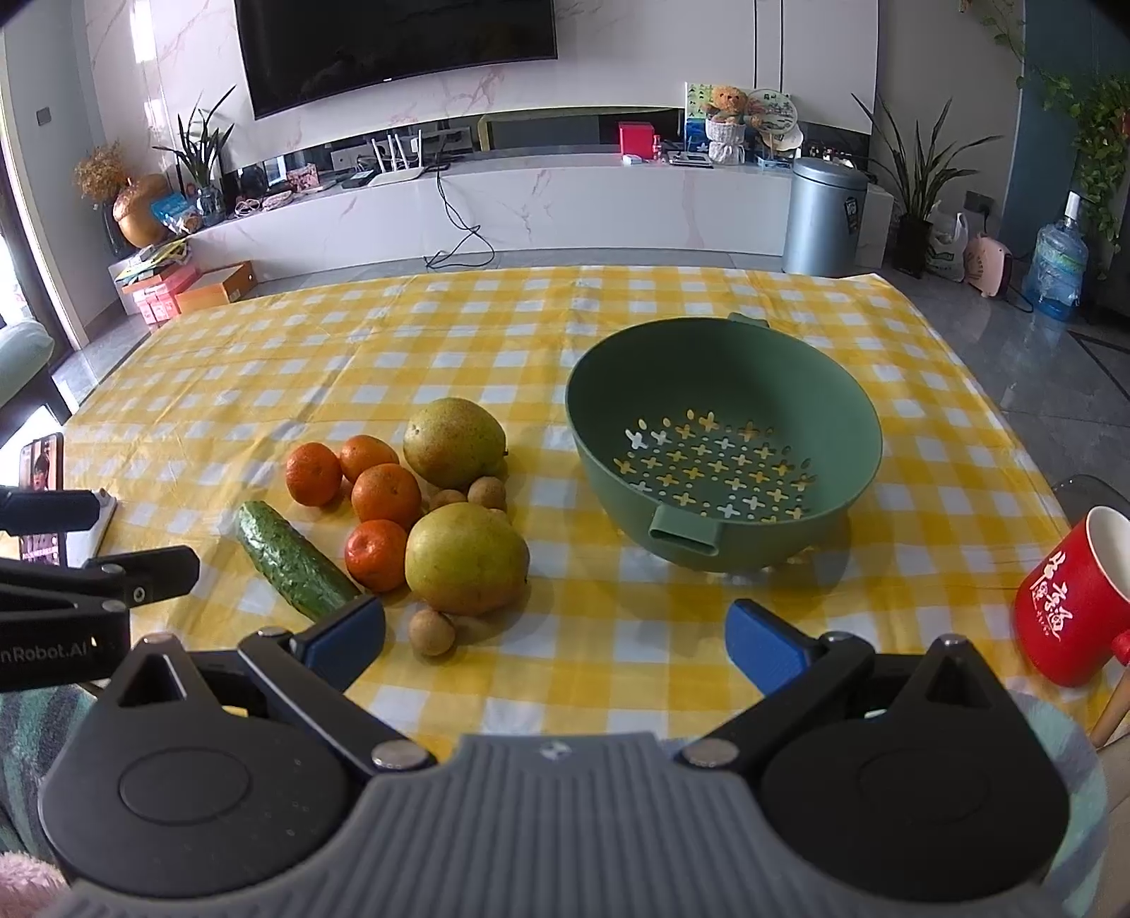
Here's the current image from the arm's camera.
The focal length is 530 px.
Operator: Wider than 13 millimetres? I mean the brown fruit near [429, 633]. Format: JSON
Robot: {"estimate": true}
Operator: Depth-wise, the orange near [311, 467] or the brown fruit near [429, 633]: which comes first? Format: JSON
Robot: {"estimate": "brown fruit"}
